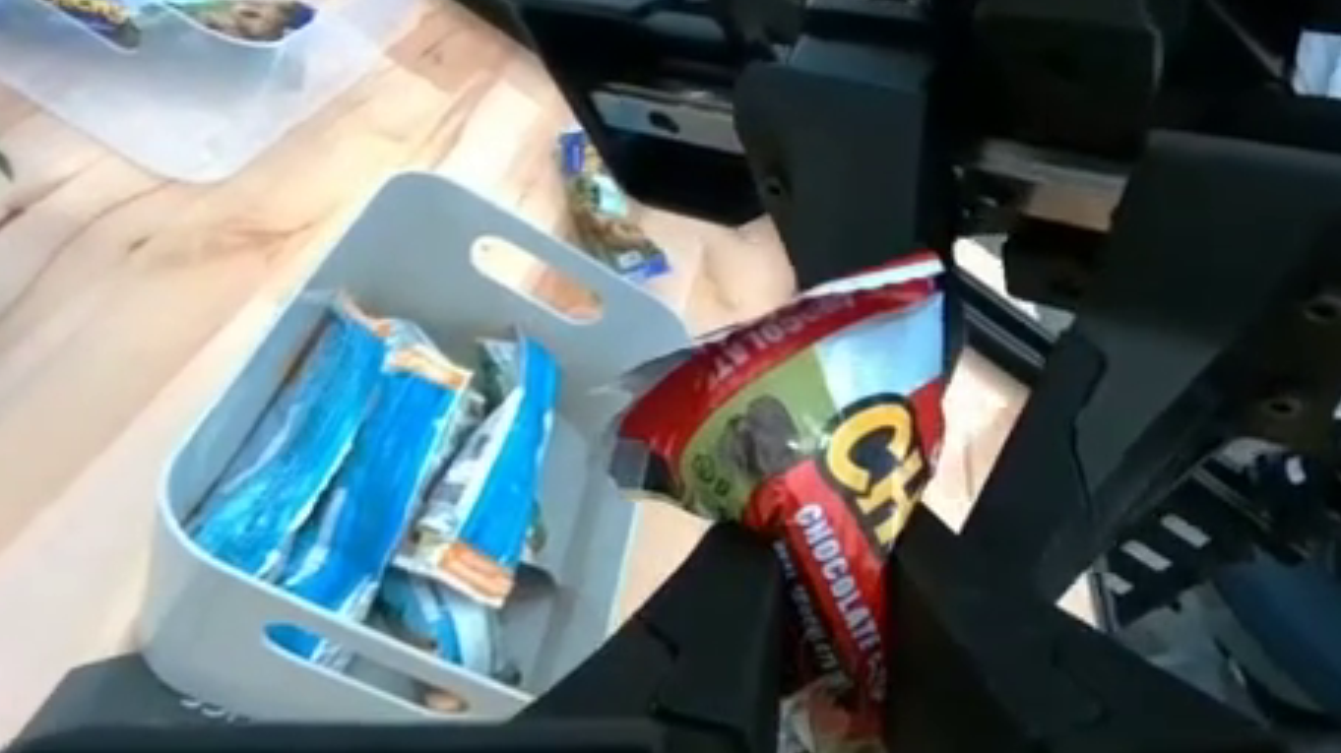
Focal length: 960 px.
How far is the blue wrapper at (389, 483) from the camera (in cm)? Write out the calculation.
Real span ≈ 2.8 cm
Edge pixels: (347, 463), (419, 498)
Apparent span = √((419 - 347)² + (498 - 463)²) = 80 px
Distance from the camera = focal length · real span / apparent span = 960 · 2.8 / 80 = 33.6 cm
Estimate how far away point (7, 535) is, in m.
0.281
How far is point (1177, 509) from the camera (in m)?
0.797
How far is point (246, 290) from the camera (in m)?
0.387
